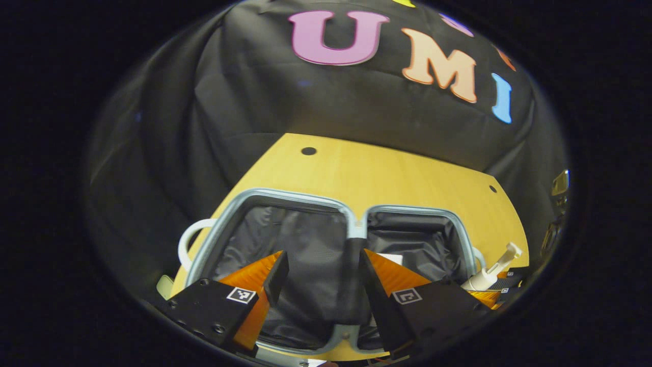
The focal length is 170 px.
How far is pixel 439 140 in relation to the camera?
0.519 metres

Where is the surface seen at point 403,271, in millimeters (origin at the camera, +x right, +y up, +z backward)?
(55, -68, -90)

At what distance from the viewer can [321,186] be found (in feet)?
1.342

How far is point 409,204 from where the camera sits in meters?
0.382

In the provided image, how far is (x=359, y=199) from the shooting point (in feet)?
1.264

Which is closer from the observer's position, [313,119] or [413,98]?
[413,98]

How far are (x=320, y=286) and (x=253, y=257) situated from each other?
0.371 feet

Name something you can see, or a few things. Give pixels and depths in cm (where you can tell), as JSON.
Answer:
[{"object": "pump bottle", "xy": [489, 276]}, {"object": "suitcase", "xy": [300, 198], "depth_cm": 27.7}]

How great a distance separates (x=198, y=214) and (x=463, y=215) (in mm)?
1072

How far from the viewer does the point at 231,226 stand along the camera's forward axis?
0.242m

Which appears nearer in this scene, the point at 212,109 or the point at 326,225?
the point at 326,225

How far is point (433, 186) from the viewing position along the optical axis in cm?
44.7

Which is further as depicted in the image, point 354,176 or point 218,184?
point 218,184

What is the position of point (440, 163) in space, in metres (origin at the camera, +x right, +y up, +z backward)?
(0.490, 0.112, -0.565)

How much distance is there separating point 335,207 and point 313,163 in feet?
0.810

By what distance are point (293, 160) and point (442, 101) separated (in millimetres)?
587

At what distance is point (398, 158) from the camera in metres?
0.557

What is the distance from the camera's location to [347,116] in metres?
0.525
